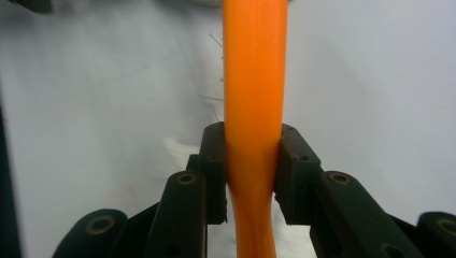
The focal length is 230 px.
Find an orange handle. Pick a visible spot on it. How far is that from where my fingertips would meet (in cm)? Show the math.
Where the fingertips would meet: at (246, 142), depth: about 11.2 cm
Orange handle: at (253, 108), depth: about 8.5 cm
Ahead = object depth - fingertip depth = 8.5 - 11.2 = -2.7 cm
Right of the fingertips: about 0.0 cm
Down from the fingertips: about -1.4 cm
Distance = sqrt(ahead^2 + right^2 + down^2) = sqrt((-2.7)^2 + 0.0^2 + (-1.4)^2) = 3.0 cm
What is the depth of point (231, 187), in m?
0.095
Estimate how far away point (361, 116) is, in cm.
22.4
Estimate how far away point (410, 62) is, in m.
0.235
